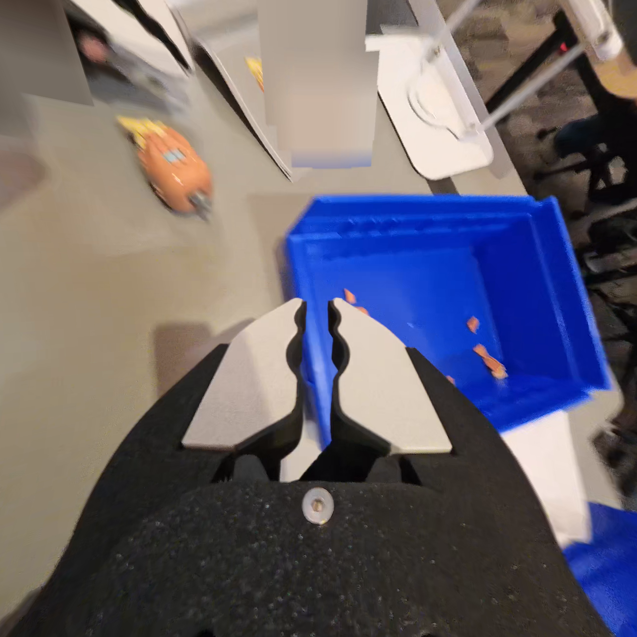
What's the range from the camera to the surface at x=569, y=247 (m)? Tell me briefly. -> Estimated at 0.286 m.
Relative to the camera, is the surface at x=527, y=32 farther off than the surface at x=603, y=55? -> yes
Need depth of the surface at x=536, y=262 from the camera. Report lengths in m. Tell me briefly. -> It's about 0.313 m away.
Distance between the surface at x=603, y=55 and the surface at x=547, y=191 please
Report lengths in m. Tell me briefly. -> Around 2.095 m, point to point.
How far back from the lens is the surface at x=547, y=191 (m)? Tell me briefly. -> The depth is 1.821 m.
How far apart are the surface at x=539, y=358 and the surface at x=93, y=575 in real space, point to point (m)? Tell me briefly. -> That's roughly 0.411 m.
